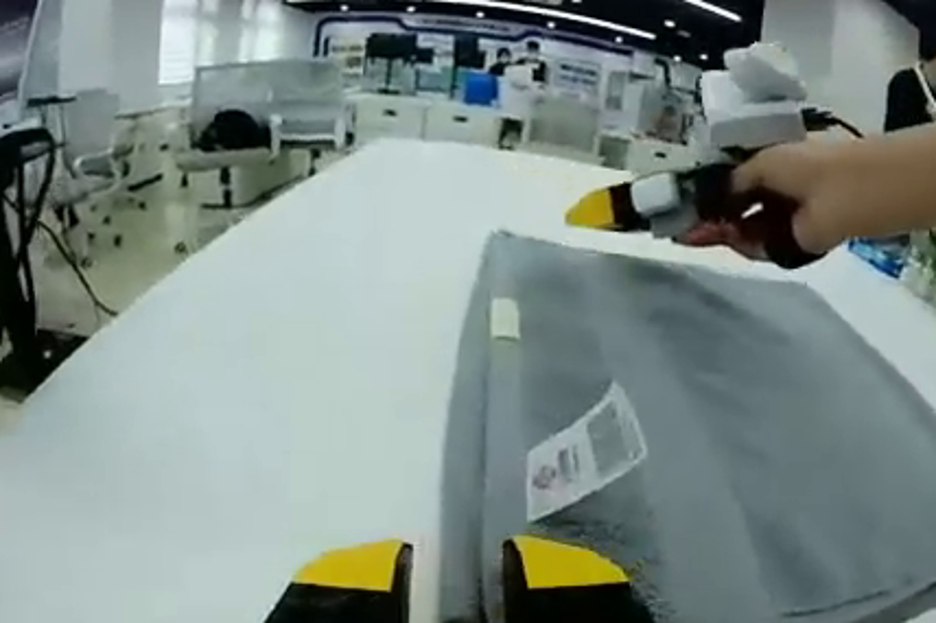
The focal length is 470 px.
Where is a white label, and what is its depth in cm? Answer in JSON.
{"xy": [591, 453], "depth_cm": 14.1}
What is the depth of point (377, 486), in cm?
15.5
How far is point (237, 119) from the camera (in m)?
1.949
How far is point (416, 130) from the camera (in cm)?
249.8
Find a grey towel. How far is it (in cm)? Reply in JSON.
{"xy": [801, 497], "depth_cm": 15.7}
